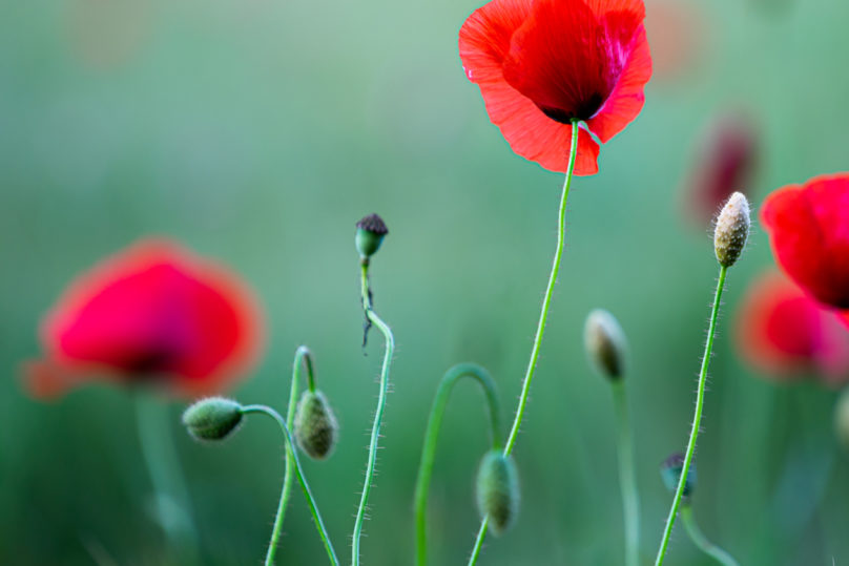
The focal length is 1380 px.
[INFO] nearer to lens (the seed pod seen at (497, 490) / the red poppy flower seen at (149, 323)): the seed pod
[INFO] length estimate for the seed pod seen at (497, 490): 17 millimetres
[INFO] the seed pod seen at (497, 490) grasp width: 9 millimetres
